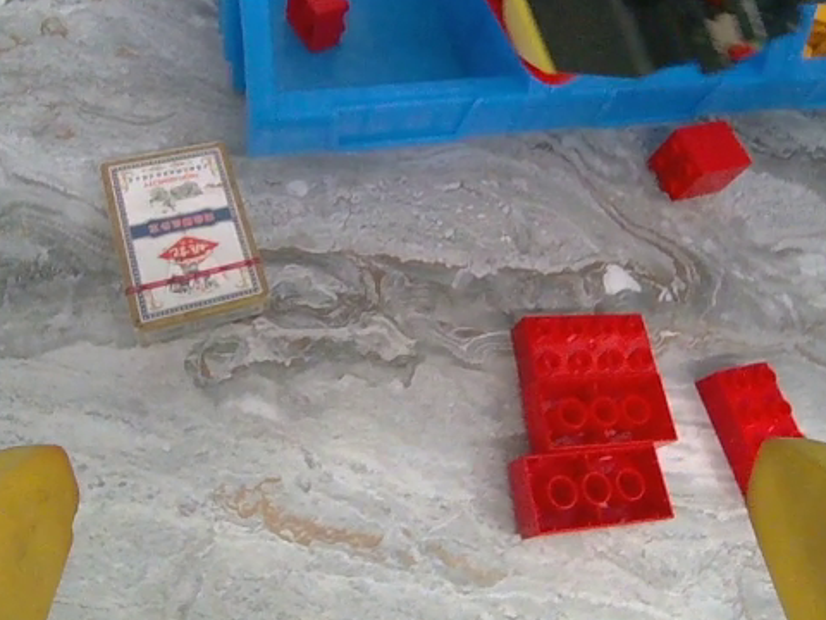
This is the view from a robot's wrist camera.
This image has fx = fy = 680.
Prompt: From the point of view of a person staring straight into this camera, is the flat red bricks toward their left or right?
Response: Left

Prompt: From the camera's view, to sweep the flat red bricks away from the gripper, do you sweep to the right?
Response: Yes

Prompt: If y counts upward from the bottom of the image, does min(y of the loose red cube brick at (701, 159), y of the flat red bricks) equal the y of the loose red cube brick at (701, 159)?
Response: No

